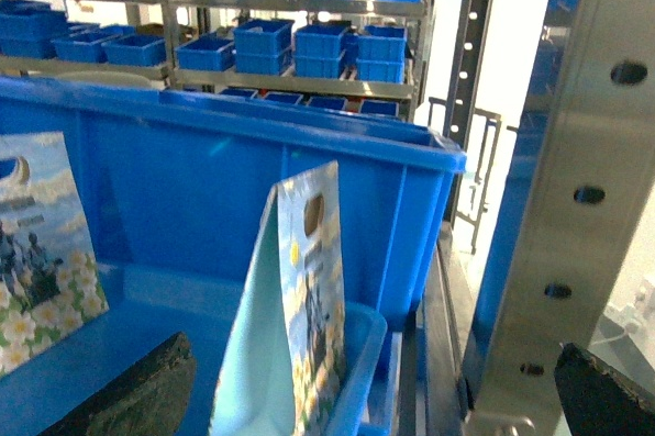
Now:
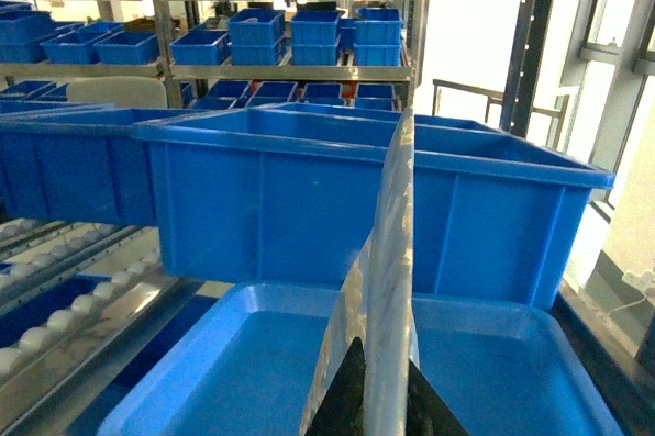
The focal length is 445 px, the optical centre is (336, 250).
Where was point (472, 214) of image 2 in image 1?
hidden
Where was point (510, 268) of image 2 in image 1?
[355, 262]
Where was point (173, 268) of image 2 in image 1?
hidden
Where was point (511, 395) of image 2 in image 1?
hidden
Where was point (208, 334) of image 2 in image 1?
out of view
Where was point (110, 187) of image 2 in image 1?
hidden
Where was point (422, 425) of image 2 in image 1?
on the gripper
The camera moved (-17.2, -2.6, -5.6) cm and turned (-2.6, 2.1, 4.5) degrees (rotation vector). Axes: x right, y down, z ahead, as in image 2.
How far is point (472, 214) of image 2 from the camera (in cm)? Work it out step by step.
In image 1: hidden, so can't triangulate
Depth ≈ 42.3 cm
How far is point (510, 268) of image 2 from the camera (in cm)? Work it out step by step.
In image 1: (355, 262)
Lens distortion: small
Without the rotation = (355, 262) rotated by (2.6, -2.1, -4.5) degrees = (339, 241)
Parallax in x = 339 − 510 = -171 px
Pixels from centre = 339 − 336 = 3 px
Depth = (focal length × move right − pixels from centre × move ahead) ÷ parallax = (445 × (-17.2) − 3 × (-5.6)) ÷ (-171) = (-7654 − (-16.8)) ÷ (-171) = -7637.2 ÷ (-171) = 44.7 cm
